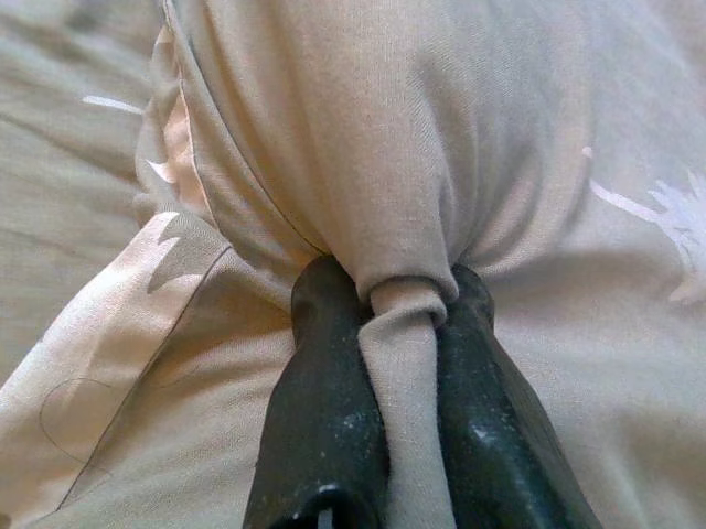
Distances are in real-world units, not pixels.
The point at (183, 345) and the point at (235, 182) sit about 4 centimeters from each other.
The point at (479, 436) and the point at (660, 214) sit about 11 centimeters from each other.
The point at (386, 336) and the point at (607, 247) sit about 8 centimeters from each other.
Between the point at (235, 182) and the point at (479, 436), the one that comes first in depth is the point at (479, 436).
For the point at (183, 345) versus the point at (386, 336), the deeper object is the point at (183, 345).
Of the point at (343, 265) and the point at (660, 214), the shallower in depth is the point at (343, 265).
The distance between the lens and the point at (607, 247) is 11 centimeters.
